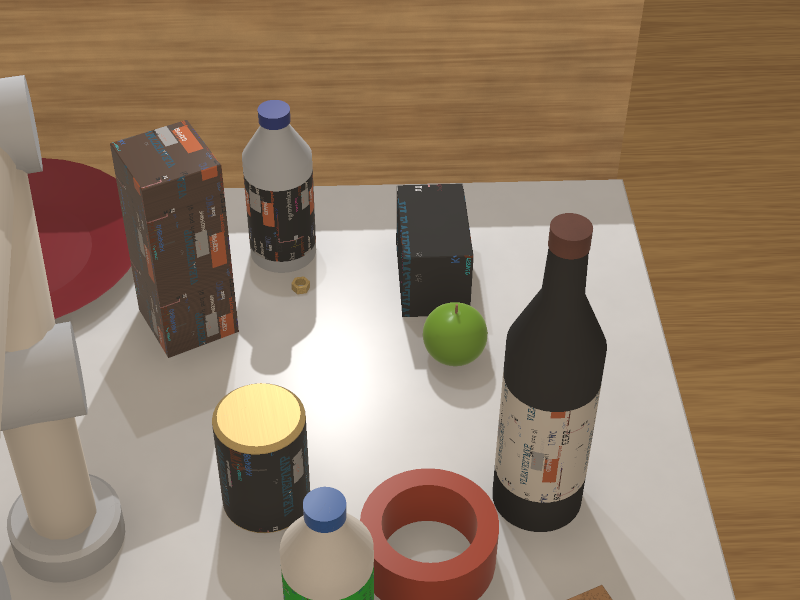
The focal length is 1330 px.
By what amount is the surface at 719,434 deeper than the bottle at 550,390? I need it in m. A rough figure will do.
Answer:
My estimate is 1.4m.
Work out how far the bottle at 550,390 is from the can at 262,456. I need it in m. A rough figure will do.
Answer:
Estimated: 0.2m.
Between the surface at 124,240 and the nut at 300,282, what's the distance? I need it in m. A rough figure will do.
Answer:
approx 0.2m
Does the can at 262,456 appear closer to the camera than the surface at 56,247 in this picture? Answer yes or no.
Answer:
yes
In this image, is the nut at 300,282 over 0.7m away from the camera? Answer yes or no.
Answer:
yes
the depth at the surface at 651,555? I need it in m. A rough figure will do.
Answer:
About 1.1m from the camera.
From where this photo was taken, how far away is the surface at 124,240? I need it in m. A rough figure will do.
Answer:
1.3m from the camera.
Does the surface at 405,489 or the surface at 110,211 sit farther from the camera?
Answer:
Probably the surface at 110,211.
